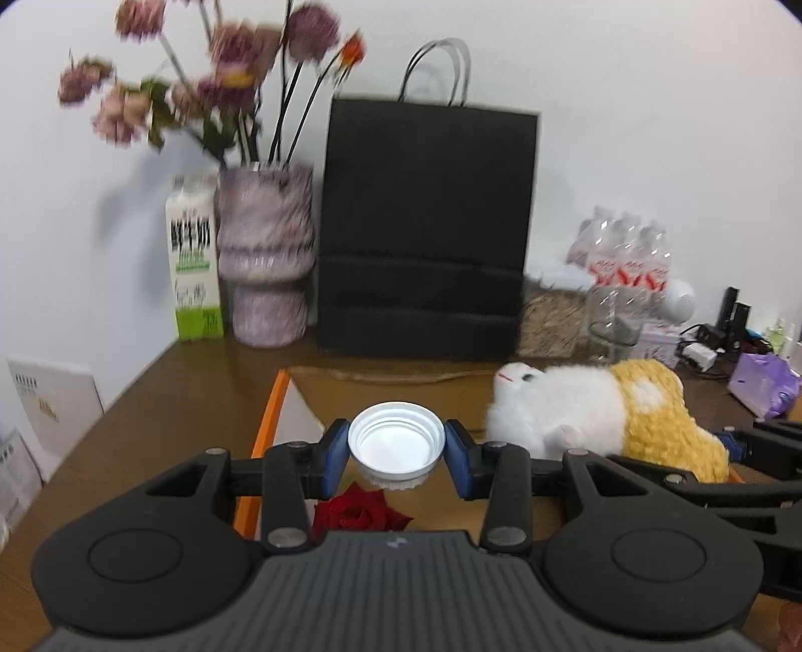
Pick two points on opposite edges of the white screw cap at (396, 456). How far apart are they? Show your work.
Real size: about 3.5 cm
Edge pixels: (396, 401), (396, 490)
Apparent size = 490 - 401 = 89 px
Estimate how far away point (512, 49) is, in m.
0.421
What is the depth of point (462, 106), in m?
0.375
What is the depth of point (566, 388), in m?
0.149
